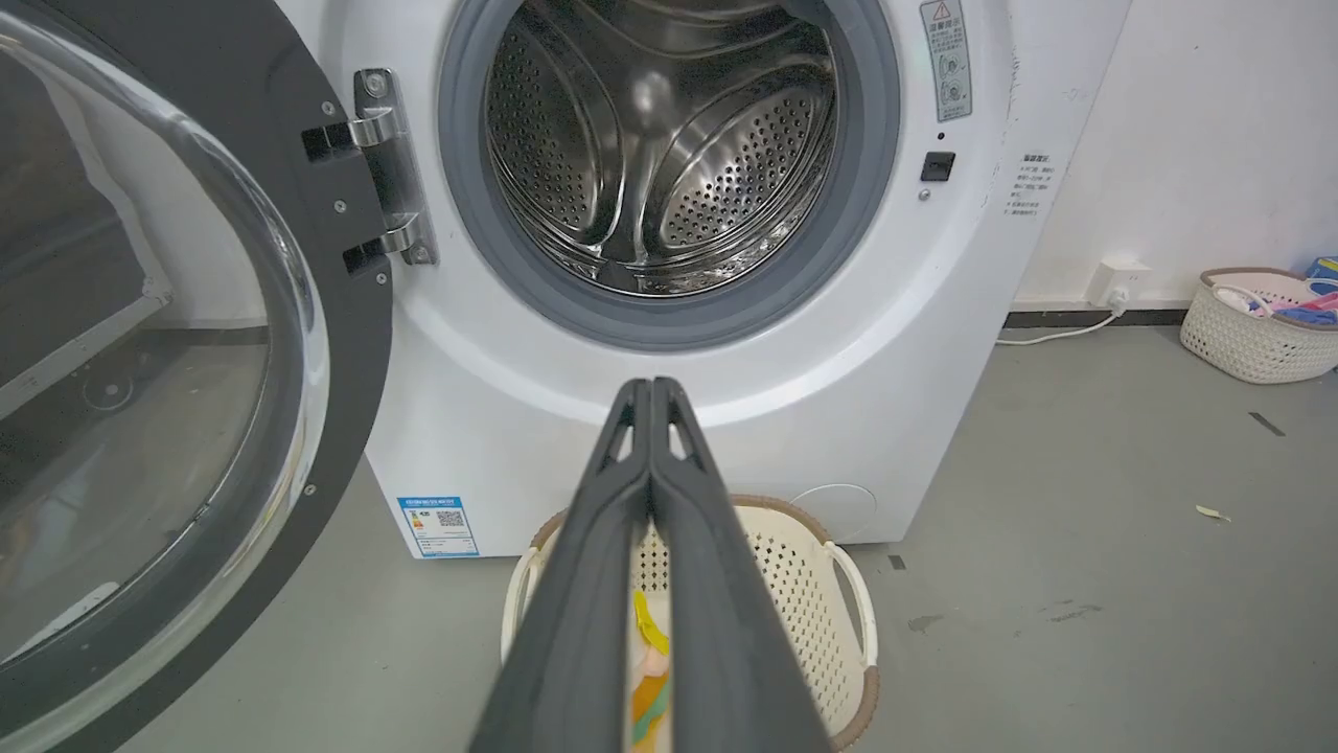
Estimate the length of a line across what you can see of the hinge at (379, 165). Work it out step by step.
Real size ~ 12.7 cm
Endpoints: (357, 72), (402, 259)
Apparent size = sqrt((402 - 357)**2 + (259 - 72)**2) = 192 px
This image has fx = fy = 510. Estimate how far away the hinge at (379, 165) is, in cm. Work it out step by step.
Depth = focal length * real size / apparent size = 510 * 12.7 / 192 = 33.7 cm
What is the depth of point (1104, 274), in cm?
101.2
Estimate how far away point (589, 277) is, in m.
0.468
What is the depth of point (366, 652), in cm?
55.3
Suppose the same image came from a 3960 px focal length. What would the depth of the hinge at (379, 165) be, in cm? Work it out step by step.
Depth = focal length * real size / apparent size = 3960 * 12.7 / 192 = 261.9 cm
